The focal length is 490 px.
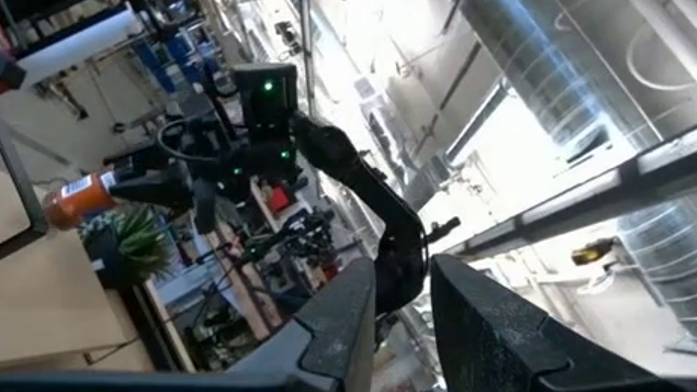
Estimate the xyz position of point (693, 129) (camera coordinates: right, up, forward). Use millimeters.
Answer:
(1051, 203, 1473)

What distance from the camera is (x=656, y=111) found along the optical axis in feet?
6.302

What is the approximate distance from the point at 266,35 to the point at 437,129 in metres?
1.696

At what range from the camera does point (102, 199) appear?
535 mm

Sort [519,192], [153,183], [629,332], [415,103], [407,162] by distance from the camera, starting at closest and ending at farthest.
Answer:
1. [153,183]
2. [629,332]
3. [519,192]
4. [415,103]
5. [407,162]

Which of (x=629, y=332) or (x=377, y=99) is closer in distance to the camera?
(x=629, y=332)

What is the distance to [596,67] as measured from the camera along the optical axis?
2037 millimetres

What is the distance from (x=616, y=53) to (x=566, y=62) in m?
0.191

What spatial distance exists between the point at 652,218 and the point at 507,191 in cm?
124.1

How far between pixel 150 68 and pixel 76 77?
1.882ft

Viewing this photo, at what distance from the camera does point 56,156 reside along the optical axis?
298.1 cm

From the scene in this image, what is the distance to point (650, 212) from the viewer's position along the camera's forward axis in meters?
1.934

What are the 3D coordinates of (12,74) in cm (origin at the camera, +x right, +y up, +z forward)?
(-136.6, 49.2, 197.3)

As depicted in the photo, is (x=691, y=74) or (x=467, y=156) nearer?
(x=691, y=74)

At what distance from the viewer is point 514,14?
2176mm

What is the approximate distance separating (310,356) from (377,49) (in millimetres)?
3972

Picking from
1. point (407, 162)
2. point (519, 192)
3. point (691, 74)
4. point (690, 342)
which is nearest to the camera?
point (691, 74)

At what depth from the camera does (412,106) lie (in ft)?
12.992

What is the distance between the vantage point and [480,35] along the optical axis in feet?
8.072

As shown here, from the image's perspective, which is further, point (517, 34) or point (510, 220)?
point (510, 220)

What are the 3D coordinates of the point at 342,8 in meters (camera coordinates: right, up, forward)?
(-0.050, 1.531, 3.978)

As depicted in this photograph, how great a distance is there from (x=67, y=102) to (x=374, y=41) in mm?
2357

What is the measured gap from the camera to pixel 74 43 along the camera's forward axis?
2426 millimetres
